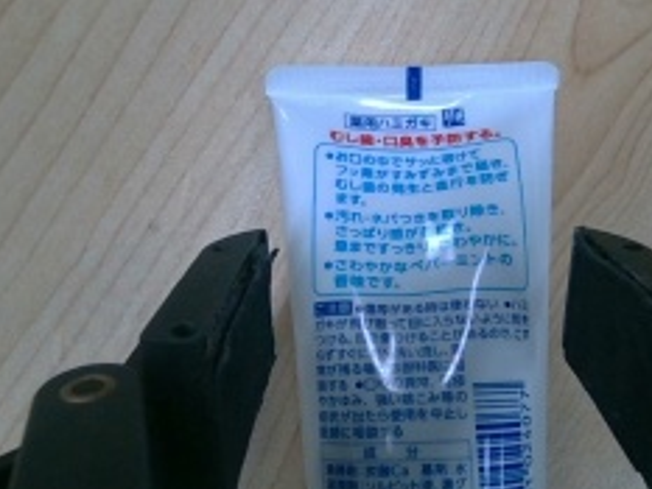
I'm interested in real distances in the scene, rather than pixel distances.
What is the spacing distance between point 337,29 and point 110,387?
0.096 metres

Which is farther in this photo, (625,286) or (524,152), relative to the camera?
(524,152)

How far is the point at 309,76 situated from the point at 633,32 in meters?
0.073

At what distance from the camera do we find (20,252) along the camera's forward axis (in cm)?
13.7

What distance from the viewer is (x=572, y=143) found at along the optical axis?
13.1 centimetres

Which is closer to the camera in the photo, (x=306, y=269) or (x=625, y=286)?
(x=625, y=286)

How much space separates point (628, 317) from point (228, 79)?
0.096 m

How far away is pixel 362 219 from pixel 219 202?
34 mm

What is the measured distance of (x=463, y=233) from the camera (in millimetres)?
118

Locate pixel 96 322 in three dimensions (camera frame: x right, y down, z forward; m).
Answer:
(-0.050, 0.017, 0.136)

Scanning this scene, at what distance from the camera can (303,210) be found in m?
0.124

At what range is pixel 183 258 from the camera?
13.5cm

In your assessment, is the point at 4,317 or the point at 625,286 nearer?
the point at 625,286

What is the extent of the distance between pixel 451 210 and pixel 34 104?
3.73 inches

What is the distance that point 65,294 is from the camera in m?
0.136

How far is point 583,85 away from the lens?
131 millimetres

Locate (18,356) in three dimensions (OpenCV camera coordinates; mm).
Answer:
(-67, 25, 136)

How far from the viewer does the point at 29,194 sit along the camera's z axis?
13.7 centimetres

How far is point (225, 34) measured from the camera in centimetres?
13.6

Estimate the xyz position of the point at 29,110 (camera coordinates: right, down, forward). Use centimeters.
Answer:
(-6.6, -3.0, 13.8)

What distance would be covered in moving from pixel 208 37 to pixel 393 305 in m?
0.073
